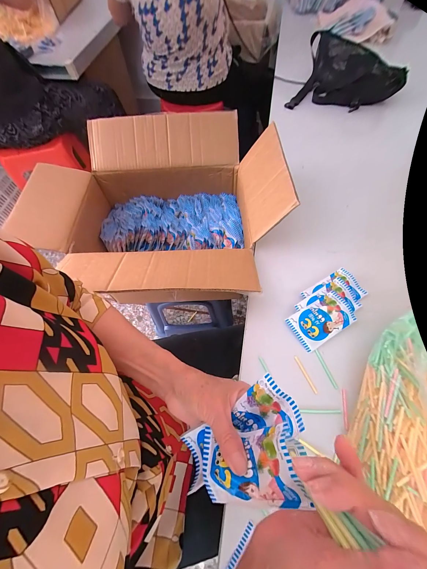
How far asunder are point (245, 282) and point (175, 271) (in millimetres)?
123

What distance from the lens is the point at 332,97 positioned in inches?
27.12

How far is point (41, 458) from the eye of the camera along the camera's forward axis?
165 mm

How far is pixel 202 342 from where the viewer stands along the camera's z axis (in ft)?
1.979

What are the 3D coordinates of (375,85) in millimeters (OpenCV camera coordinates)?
(456, -560, 648)

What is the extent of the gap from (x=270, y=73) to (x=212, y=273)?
1.184 meters

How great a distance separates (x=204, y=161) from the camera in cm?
68.0

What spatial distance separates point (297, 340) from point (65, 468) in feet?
1.116

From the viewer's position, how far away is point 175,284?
0.378m

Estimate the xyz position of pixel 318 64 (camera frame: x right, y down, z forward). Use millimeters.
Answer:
(345, -722, 758)

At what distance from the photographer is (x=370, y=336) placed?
390mm

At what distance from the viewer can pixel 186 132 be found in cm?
60.2

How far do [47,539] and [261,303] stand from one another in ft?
1.158

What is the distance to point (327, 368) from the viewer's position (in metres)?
0.373

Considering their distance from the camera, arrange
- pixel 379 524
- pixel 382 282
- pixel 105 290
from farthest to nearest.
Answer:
pixel 382 282 > pixel 105 290 > pixel 379 524

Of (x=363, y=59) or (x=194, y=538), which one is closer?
(x=194, y=538)

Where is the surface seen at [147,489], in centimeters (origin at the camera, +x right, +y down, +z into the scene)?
(-8.2, 25.5, 28.7)

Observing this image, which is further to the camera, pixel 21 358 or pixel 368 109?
pixel 368 109

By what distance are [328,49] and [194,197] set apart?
61.9 centimetres

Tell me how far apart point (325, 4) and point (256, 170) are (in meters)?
1.272

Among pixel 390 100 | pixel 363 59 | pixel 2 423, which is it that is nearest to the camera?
pixel 2 423

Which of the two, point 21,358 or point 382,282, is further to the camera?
point 382,282

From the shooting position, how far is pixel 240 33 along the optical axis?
93.3 centimetres
